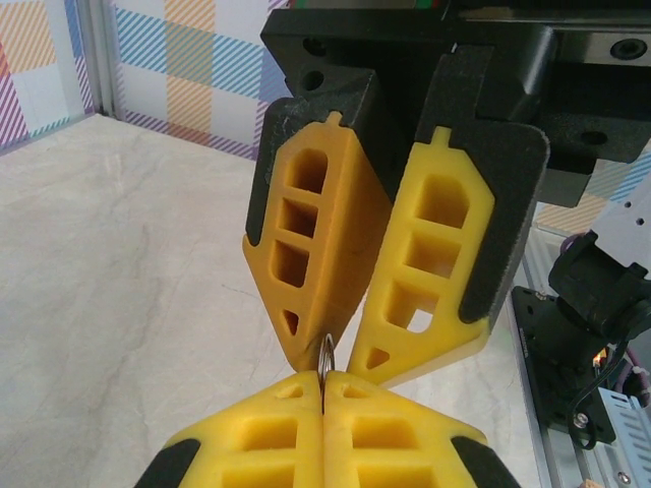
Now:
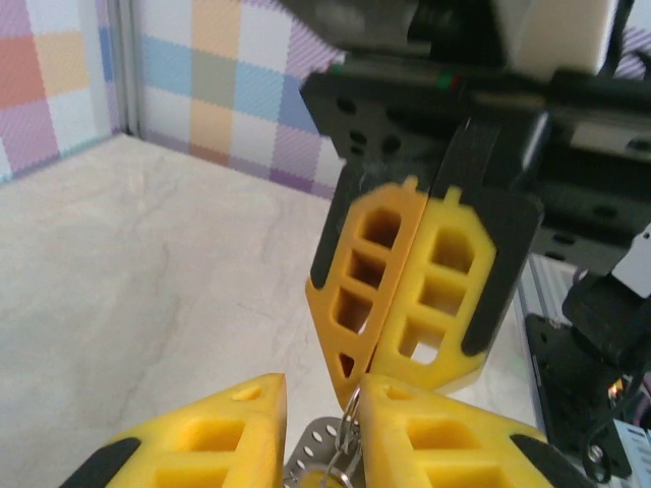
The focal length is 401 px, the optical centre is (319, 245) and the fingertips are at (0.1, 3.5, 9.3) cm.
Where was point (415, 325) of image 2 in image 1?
[408, 291]
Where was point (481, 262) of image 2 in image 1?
[477, 213]
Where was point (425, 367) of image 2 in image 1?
[418, 336]
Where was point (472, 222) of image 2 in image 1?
[465, 167]
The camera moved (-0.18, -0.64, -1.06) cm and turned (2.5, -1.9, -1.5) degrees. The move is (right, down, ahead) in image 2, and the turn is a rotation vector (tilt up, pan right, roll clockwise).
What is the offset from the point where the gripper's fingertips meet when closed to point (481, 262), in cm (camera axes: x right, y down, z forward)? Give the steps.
In image 1: (477, 213)
Lens distortion: small
With the camera's turn undone = (477, 213) rotated by (-2.5, 1.9, 1.5) degrees = (493, 235)
Parallax in y = 235 - 262 = -27 px
Pixels from centre = 235 - 245 = -10 px
Depth = (focal length × move down - pixels from centre × move ahead) / parallax = (401 × (-0.64) - (-10) × (-1.06)) / (-27) = (-256.64 - 10.6) / (-27) = -267.24 / (-27) = 9.9 cm
Right of the camera = (x - centre x) × depth / focal length = (481 - 319) × 9.9 / 401 = 4.0 cm
Down from the camera = (y - centre y) × depth / focal length = (262 - 245) × 9.9 / 401 = 0.4 cm
From the fingertips = (right, down, depth) - fingertips = (4.0, 0.4, 9.9) - (0.1, 3.5, 9.3) = (3.9, -3.1, 0.6) cm
Would closing now pinch that exact spot? no
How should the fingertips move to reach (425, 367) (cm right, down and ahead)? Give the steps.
In image 1: (418, 336)
Lens distortion: small
With the camera's turn undone = (418, 336) rotated by (-2.5, 1.9, 1.5) degrees = (431, 358)
Parallax in y = 358 - 367 = -9 px, too small to triangulate
Estimated depth ≈ 9.7 cm
Right of the camera = (x - centre x) × depth / focal length = (425 - 319) × 9.7 / 401 = 2.6 cm
Down from the camera = (y - centre y) × depth / focal length = (367 - 245) × 9.7 / 401 = 3.0 cm
From the fingertips = (right, down, depth) - fingertips = (2.6, 3.0, 9.7) - (0.1, 3.5, 9.3) = (2.5, -0.5, 0.4) cm
Would closing now pinch that exact spot? maybe
